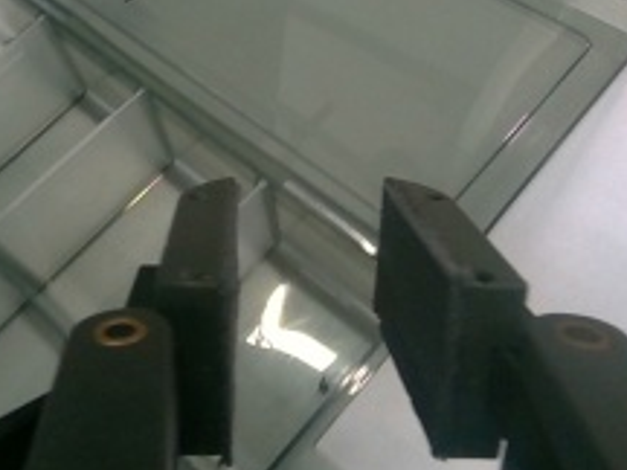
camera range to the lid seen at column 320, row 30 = 23.7 cm.
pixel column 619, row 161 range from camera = 21.2 cm.
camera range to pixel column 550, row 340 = 7.4 cm.
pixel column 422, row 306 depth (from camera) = 8.7 cm.
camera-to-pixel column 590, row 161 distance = 21.2 cm.
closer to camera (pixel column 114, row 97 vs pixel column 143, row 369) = Pixel column 143, row 369.
